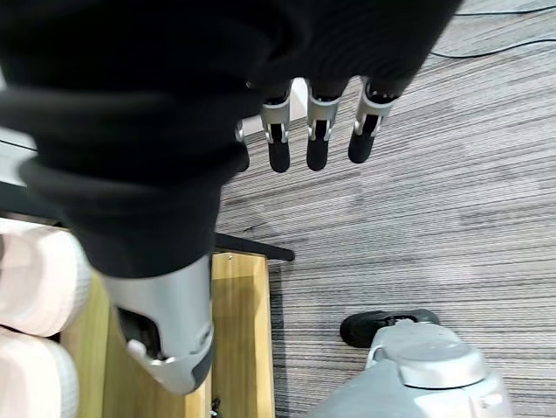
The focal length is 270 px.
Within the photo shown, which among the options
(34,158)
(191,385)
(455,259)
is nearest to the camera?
(34,158)

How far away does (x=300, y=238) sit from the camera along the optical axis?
0.641 metres

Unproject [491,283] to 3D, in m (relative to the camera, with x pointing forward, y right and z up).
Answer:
(0.488, 0.368, -0.129)

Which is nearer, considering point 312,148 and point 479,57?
point 312,148

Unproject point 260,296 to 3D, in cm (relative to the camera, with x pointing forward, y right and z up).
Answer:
(53.9, -3.5, -17.5)

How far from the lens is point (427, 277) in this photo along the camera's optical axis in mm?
526

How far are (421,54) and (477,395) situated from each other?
0.233m

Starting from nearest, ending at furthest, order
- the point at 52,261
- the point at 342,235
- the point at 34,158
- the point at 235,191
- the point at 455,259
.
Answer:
the point at 34,158
the point at 52,261
the point at 455,259
the point at 342,235
the point at 235,191

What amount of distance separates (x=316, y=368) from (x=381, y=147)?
19.18 inches

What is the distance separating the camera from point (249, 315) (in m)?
0.532

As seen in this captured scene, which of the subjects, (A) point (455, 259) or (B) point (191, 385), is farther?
(A) point (455, 259)

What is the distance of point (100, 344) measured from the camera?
21.3 centimetres

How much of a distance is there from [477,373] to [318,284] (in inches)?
15.72

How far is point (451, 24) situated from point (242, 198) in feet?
1.987

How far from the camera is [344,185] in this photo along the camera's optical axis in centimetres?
63.2

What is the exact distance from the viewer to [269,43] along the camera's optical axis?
0.051 m

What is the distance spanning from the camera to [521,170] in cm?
51.5

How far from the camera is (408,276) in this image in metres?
0.538

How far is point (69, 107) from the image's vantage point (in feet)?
0.128

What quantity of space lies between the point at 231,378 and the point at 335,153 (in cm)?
52.3

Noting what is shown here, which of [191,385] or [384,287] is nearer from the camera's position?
[191,385]

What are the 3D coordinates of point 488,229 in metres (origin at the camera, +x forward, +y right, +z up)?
(0.511, 0.375, -0.038)

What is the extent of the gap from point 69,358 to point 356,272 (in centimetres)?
49.5
